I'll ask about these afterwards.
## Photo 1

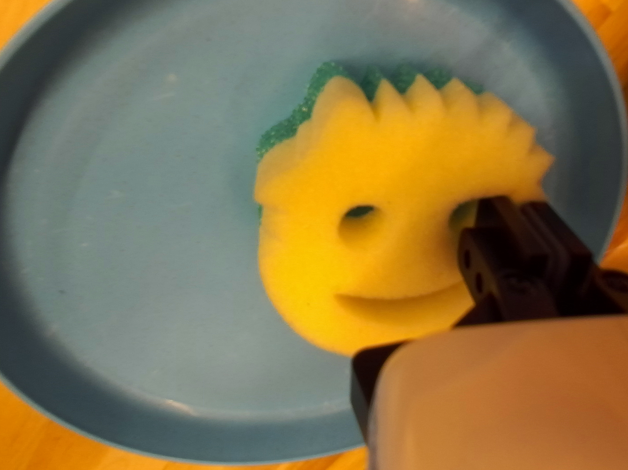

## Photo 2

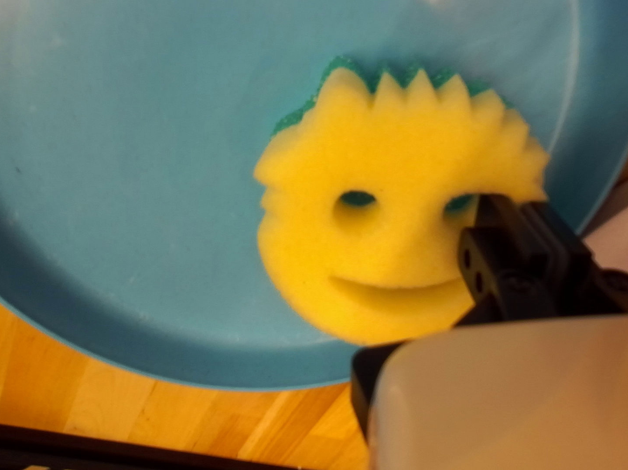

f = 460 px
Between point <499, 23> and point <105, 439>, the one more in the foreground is point <499, 23>.
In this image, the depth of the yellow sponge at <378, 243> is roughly 6.1 in.
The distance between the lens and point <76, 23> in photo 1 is 4.8 in.
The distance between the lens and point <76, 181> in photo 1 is 6.3 in.
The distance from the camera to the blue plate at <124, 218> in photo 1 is 6.8 in.
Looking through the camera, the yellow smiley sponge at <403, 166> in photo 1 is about 5.3 in away.
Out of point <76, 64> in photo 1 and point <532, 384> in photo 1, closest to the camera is point <532, 384> in photo 1.
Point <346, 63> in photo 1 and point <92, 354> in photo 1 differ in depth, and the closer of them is point <346, 63> in photo 1.
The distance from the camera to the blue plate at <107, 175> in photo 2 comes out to 6.9 in.
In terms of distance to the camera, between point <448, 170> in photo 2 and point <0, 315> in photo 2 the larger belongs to point <0, 315> in photo 2.
